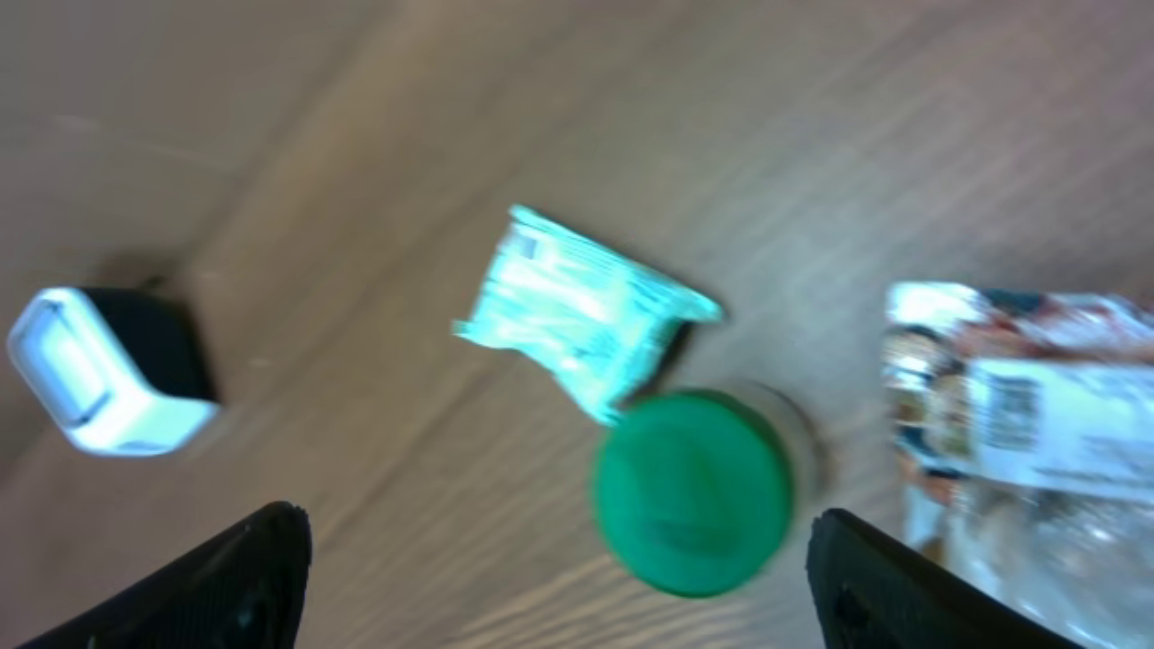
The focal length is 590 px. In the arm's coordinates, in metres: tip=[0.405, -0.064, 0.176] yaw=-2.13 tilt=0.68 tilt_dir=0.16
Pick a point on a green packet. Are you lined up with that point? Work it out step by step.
Green packet: pixel (574, 307)
Going straight down, the gripper lands at: (724, 453)
Gap right in the image ≈ -0.086 m
Gap up in the image ≈ 0.054 m
Image right, in the arm's axes = (cos(yaw), sin(yaw)) = (cos(-2.13), sin(-2.13)) = (-0.531, -0.848)
Image up, in the arm's axes = (-sin(yaw), cos(yaw)) = (0.848, -0.531)
Move = gap right * image right + gap up * image up = -0.086 * (-0.531, -0.848) + 0.054 * (0.848, -0.531) = (0.091, 0.044) m
Goal = tip + move = (0.405, -0.064) + (0.091, 0.044) = (0.496, -0.020) m
Distance to move = sqrt(0.091^2 + 0.044^2) = 0.101 m
Lined up (within 0.02 m)? 0.101 >= 0.02, so no
